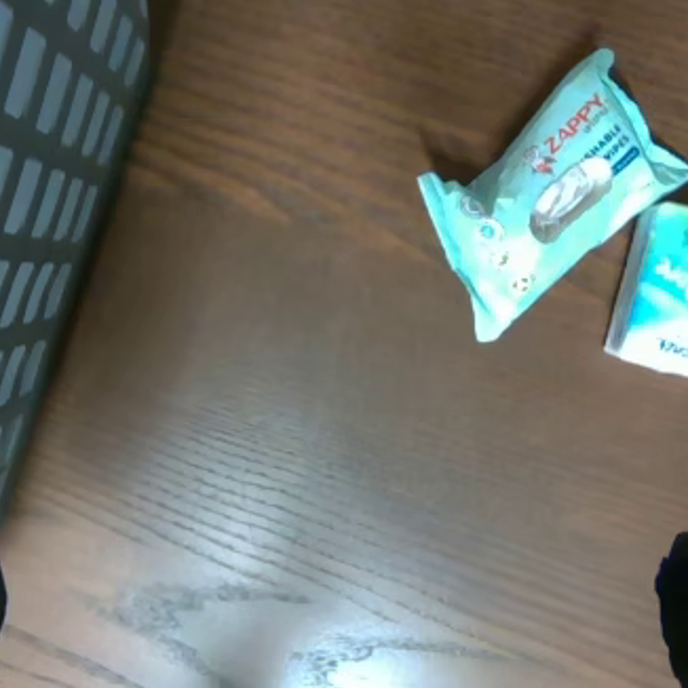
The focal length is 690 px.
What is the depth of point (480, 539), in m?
0.343
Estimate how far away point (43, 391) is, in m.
0.356
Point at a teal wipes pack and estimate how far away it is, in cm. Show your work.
Location: (583, 172)
Edges: (450, 263), (644, 125)
Apparent span = sqrt((644 - 450)**2 + (263 - 125)**2) = 238 px
Actual span ~ 10.3 cm
Distance from the camera = focal length * actual span / apparent span = 690 * 10.3 / 238 = 29.9 cm
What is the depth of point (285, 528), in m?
0.351
